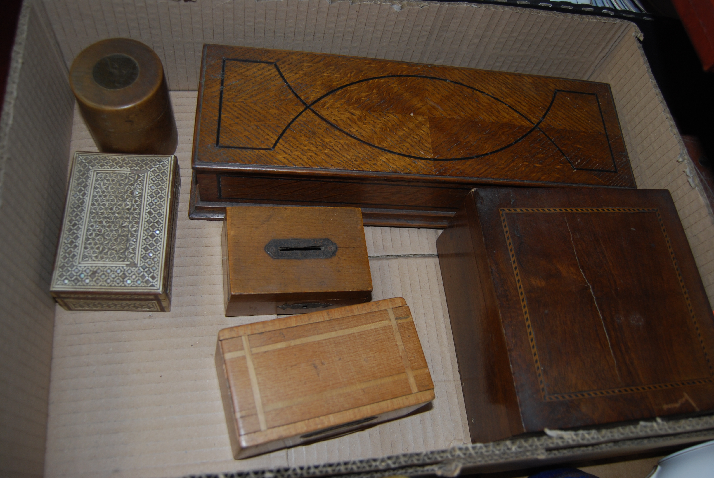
approx. length of the inlaid mahogany box seen at (x=389, y=134): 29.7 cm
the metal coin slot plate seen at (x=301, y=249) vs the small wooden box with light inlay stripes seen at (x=318, y=374) bigger: The small wooden box with light inlay stripes
depth of the metal coin slot plate seen at (x=301, y=249): 40.6 cm
